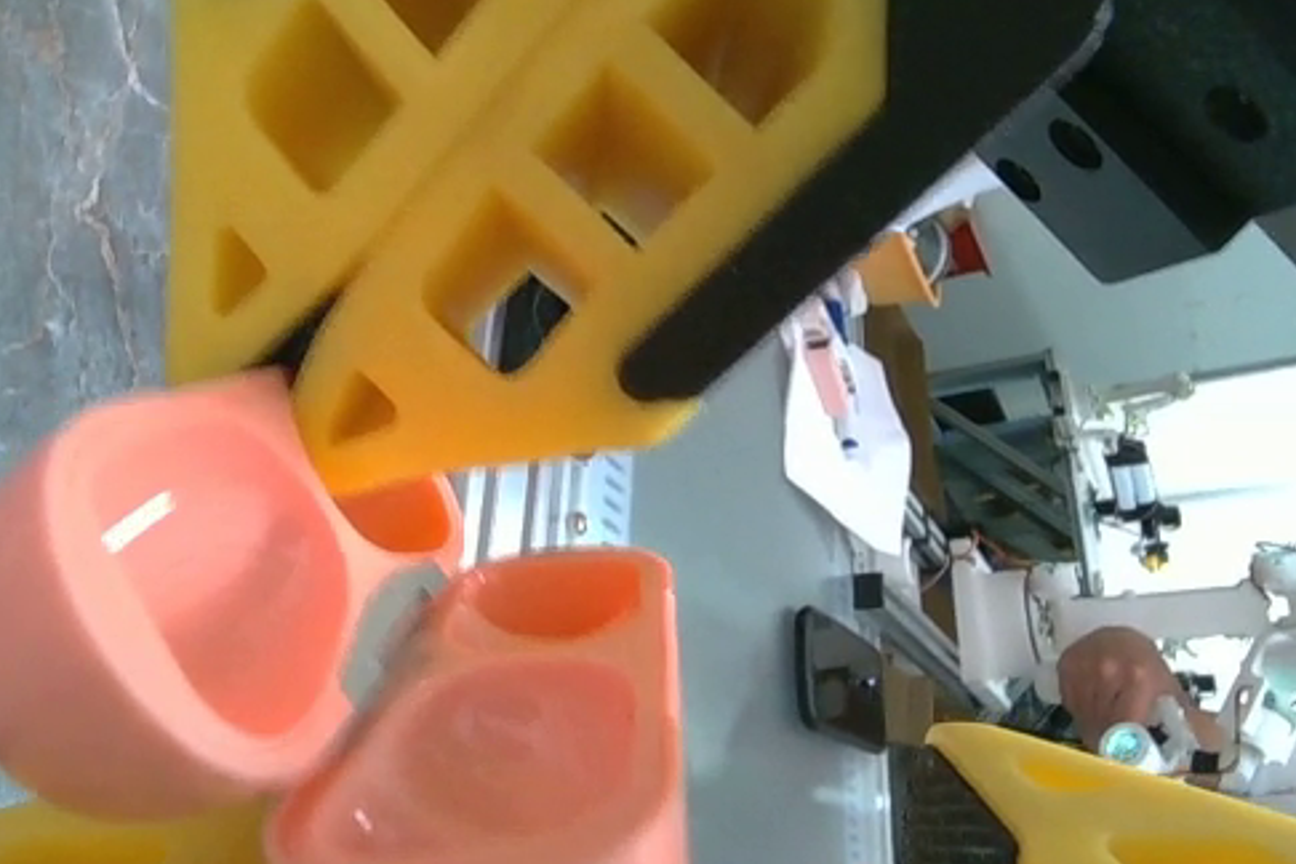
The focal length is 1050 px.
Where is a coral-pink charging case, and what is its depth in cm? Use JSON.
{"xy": [158, 588], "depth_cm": 5.7}
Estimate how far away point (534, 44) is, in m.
0.069
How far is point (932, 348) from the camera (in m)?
3.779
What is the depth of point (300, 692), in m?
0.061
